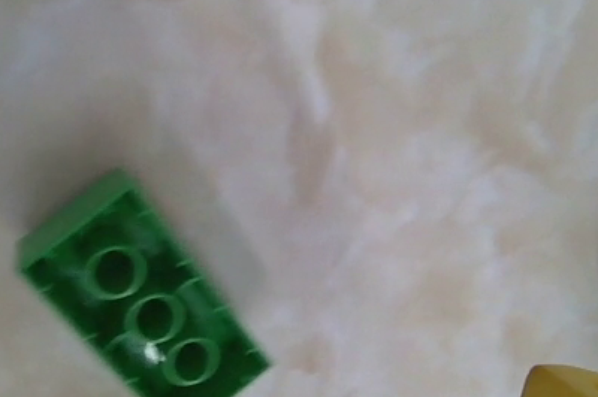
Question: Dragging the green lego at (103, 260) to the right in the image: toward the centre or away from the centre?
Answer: toward the centre

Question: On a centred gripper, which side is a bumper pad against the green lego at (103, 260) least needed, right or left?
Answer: right

